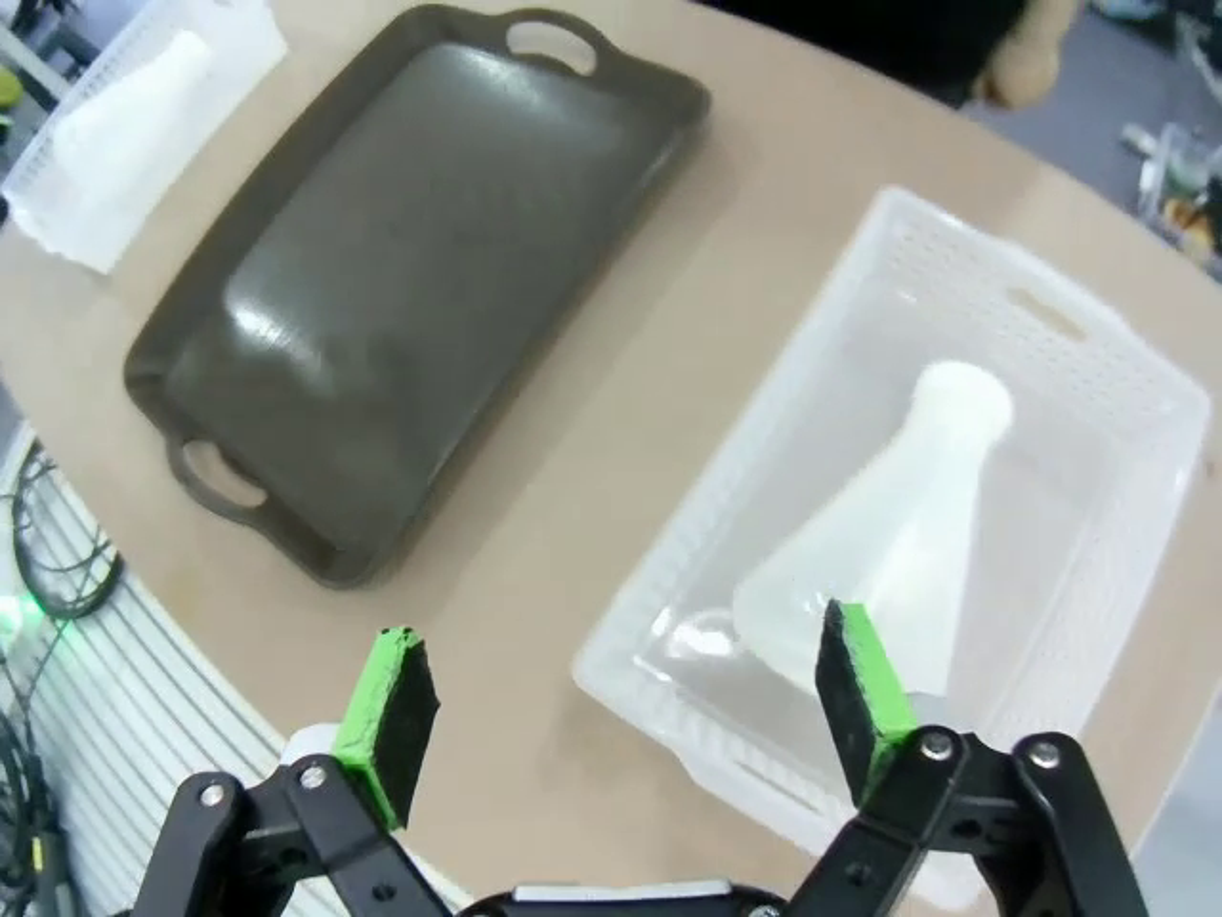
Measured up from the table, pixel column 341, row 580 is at 3.0 centimetres.
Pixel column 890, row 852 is 28.1 centimetres above the table.
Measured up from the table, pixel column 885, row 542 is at 6.9 centimetres.
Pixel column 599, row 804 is 0.0 centimetres above the table.
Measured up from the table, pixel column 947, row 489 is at 6.0 centimetres.
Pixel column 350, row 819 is 28.3 centimetres above the table.
